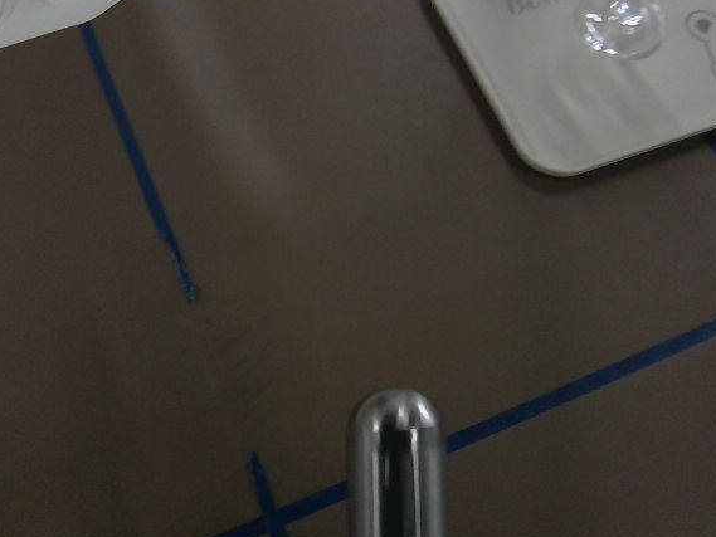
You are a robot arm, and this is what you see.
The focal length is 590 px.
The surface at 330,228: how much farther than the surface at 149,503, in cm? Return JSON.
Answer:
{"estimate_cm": 6.2}
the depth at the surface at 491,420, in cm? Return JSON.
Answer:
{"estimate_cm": 36.4}
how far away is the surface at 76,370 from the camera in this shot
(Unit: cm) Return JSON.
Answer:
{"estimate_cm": 36.7}
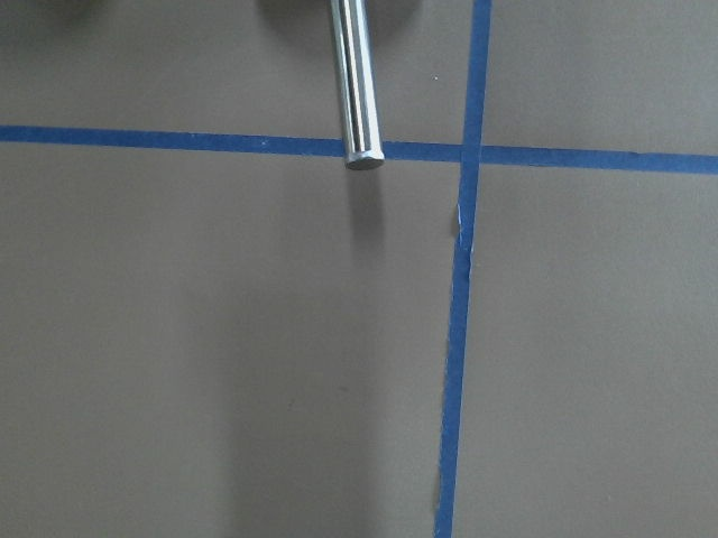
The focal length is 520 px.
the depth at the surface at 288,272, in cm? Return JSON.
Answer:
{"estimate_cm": 30.6}
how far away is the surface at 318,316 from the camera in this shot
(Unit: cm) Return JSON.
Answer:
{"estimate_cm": 30.5}
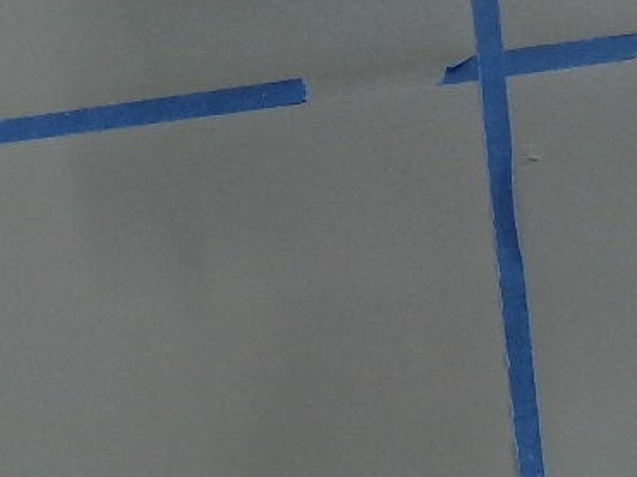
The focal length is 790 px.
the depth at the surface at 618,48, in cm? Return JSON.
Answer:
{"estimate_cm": 29.3}
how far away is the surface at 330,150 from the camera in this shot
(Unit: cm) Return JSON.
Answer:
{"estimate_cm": 31.2}
